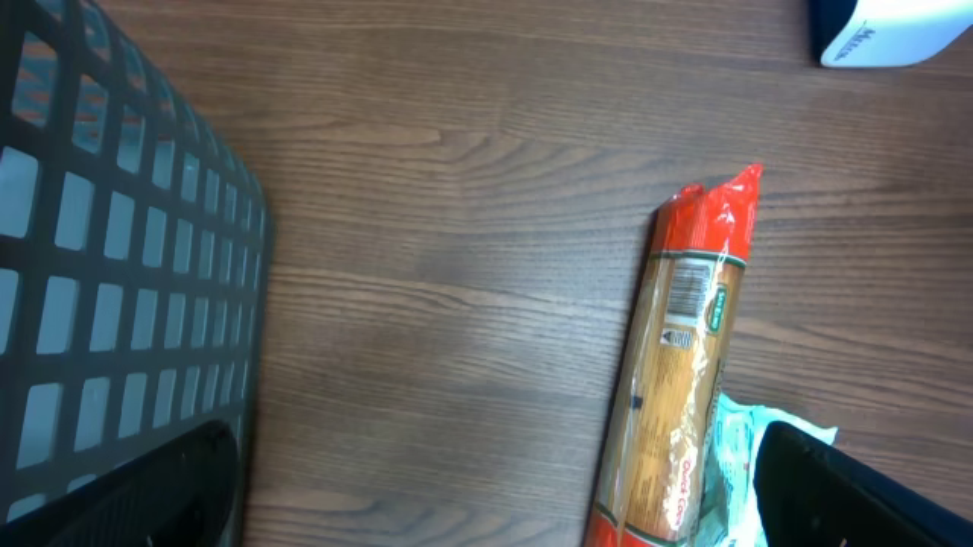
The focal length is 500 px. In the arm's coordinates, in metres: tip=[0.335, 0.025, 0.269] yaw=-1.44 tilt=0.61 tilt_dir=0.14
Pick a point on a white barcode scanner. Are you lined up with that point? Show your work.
White barcode scanner: at (870, 32)
Going straight down, the gripper lands at: (486, 377)
Offset right in the image ≈ 0.275 m
Offset up in the image ≈ 0.249 m
Image right, in the arm's axes = (cos(yaw), sin(yaw)) = (cos(-1.44), sin(-1.44)) = (0.130, -0.991)
Image up, in the arm's axes = (-sin(yaw), cos(yaw)) = (0.991, 0.130)
Move = offset right × image right + offset up × image up = 0.275 × (0.130, -0.991) + 0.249 × (0.991, 0.130) = (0.283, -0.240) m
Target = tip + move = (0.335, 0.025) + (0.283, -0.240) = (0.618, -0.215) m
Distance to move = √(0.283² + (-0.240)²) = 0.371 m
Lined up (within 0.02 m)? 0.371 ≥ 0.02, so no
